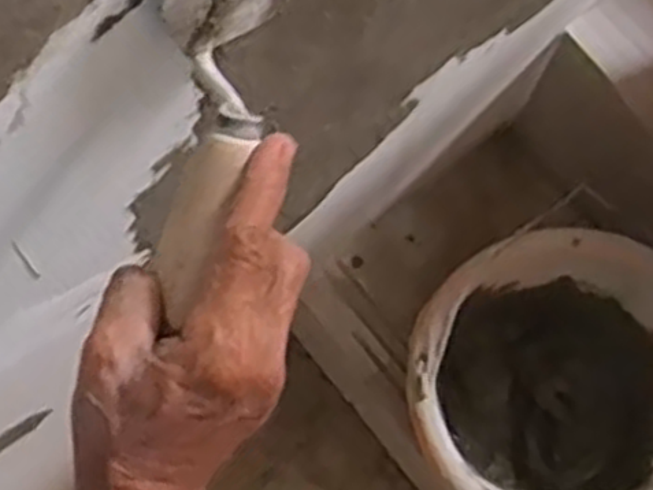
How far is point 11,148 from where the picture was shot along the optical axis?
1.219 ft

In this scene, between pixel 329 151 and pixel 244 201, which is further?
pixel 329 151

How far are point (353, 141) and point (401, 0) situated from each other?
178 mm

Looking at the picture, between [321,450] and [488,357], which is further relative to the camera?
[321,450]

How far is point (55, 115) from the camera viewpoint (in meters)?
0.374

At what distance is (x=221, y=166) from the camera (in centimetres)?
37.3

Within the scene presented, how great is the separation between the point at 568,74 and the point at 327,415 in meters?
0.439

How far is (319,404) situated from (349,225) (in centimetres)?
24.4

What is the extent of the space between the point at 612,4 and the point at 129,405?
24.54 inches

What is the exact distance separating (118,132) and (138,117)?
0.037 feet

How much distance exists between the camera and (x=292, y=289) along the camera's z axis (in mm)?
385

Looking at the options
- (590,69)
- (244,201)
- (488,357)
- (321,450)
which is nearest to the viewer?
(244,201)

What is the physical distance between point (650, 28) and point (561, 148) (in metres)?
0.116

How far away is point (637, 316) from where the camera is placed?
2.676 feet

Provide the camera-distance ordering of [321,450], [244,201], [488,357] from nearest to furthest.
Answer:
[244,201]
[488,357]
[321,450]

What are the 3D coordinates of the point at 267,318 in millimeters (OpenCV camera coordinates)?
(-23, 29, 378)

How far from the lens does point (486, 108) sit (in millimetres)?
877

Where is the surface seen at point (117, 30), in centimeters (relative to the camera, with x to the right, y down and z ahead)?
(-7.8, -7.9, 35.8)

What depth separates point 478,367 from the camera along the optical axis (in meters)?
0.920

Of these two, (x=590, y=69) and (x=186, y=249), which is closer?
(x=186, y=249)

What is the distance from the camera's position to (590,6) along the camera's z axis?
2.719ft

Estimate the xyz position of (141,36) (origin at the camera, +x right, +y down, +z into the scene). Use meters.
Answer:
(-0.071, -0.080, 0.371)

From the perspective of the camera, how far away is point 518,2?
2.221 feet
